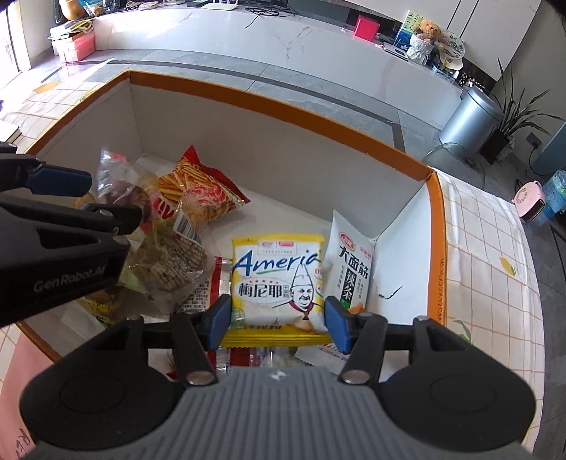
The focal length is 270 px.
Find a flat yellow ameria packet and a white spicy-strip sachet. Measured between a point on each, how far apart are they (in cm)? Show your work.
Flat yellow ameria packet: at (278, 280), depth: about 13.8 cm
White spicy-strip sachet: at (348, 262), depth: about 21.8 cm
Difference in the image plane: about 5.9 cm
Depth difference = 21.8 - 13.8 = 8.0 cm
Distance = sqrt(difference in the image plane^2 + depth difference^2) = sqrt(5.9^2 + 8.0^2) = 9.9 cm
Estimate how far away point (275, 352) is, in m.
0.17
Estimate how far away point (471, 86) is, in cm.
102.4
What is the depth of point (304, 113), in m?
0.17
